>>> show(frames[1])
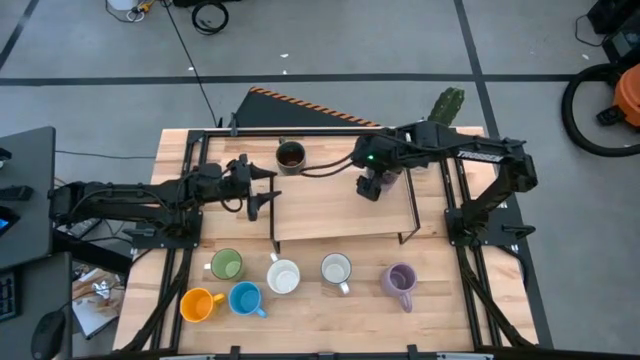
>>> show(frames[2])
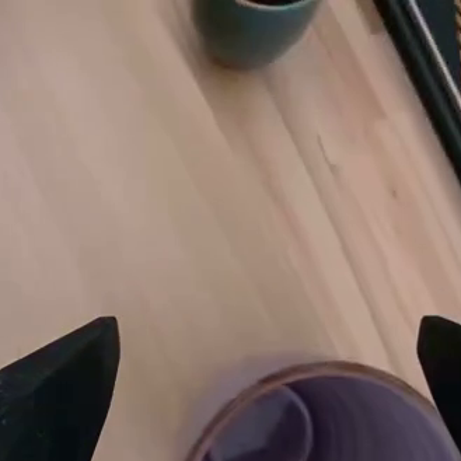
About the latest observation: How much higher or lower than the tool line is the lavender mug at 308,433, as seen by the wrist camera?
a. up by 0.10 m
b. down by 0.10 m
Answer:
b. down by 0.10 m
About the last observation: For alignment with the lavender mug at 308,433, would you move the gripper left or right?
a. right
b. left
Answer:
a. right
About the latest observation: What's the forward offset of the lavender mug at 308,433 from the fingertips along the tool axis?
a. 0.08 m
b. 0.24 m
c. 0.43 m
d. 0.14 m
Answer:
a. 0.08 m
